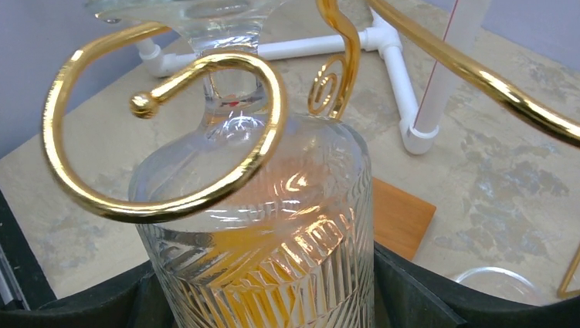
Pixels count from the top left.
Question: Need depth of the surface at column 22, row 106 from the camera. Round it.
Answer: The camera is 51 centimetres from the surface at column 22, row 106.

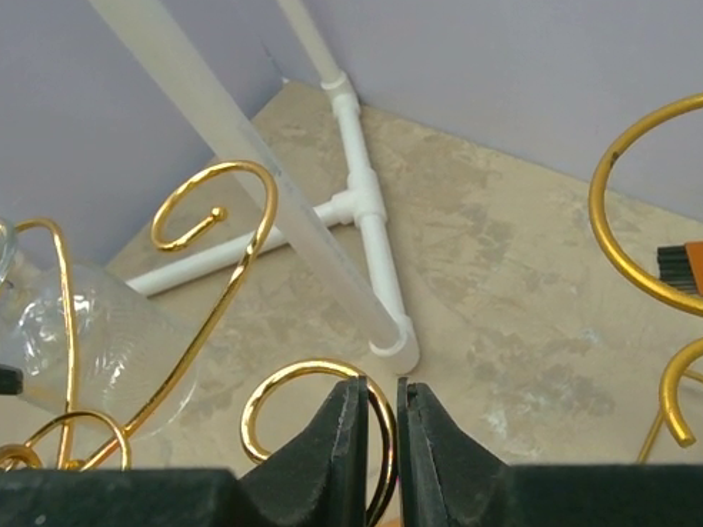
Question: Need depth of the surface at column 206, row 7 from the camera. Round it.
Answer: The camera is 78 centimetres from the surface at column 206, row 7.

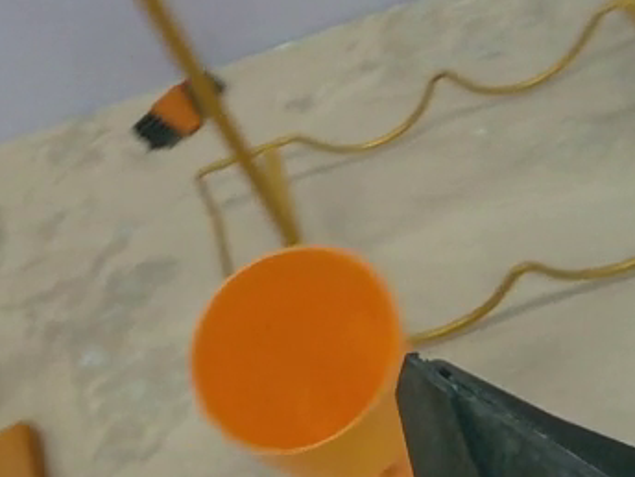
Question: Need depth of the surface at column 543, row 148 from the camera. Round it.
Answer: The camera is 51 centimetres from the surface at column 543, row 148.

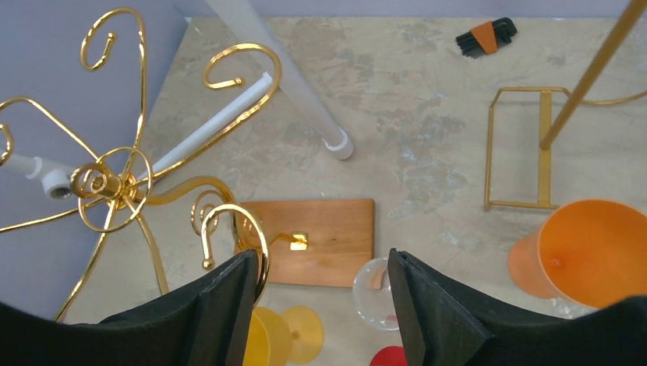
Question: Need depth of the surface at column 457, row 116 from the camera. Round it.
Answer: The camera is 48 centimetres from the surface at column 457, row 116.

